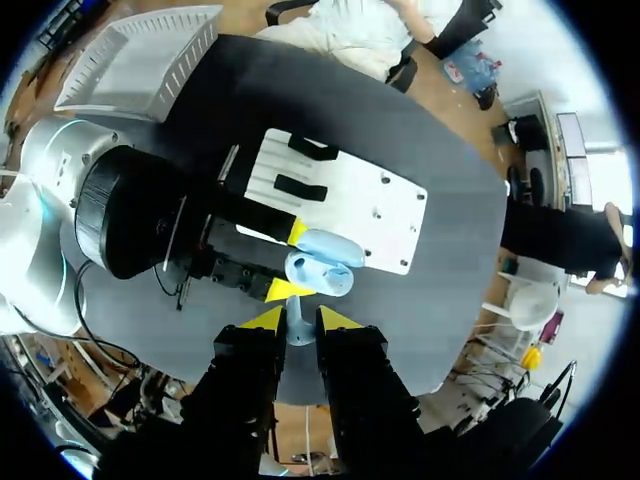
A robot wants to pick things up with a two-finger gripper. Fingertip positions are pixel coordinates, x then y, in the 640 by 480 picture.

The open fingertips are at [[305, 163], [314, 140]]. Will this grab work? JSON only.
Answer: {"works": true}

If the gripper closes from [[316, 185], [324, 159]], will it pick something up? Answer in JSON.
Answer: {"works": false, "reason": "finger_hits_object"}

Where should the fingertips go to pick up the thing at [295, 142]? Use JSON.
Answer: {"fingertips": [[306, 164], [314, 139]]}

